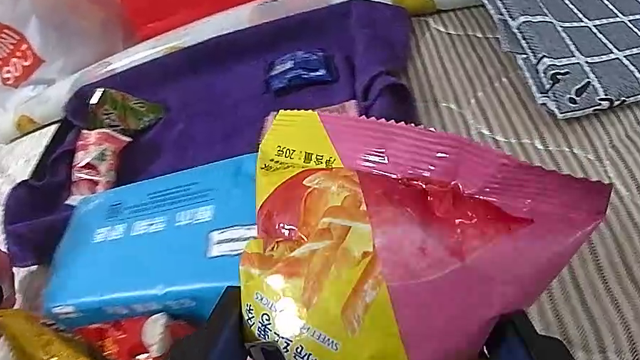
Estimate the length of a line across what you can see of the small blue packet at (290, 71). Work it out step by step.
Actual size ≈ 5.8 cm
Opposite edges: (266, 77), (332, 62)
Size in the image = √((332 - 266)² + (77 - 62)²) = 68 px
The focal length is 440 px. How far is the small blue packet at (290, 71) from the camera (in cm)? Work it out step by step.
Depth = focal length × actual size / size in the image = 440 × 5.8 / 68 = 37.5 cm
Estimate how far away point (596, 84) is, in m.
0.264
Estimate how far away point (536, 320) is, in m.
0.196
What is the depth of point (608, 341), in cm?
17.9
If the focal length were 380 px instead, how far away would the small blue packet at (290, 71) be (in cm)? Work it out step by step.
Depth = focal length × actual size / size in the image = 380 × 5.8 / 68 = 32.4 cm
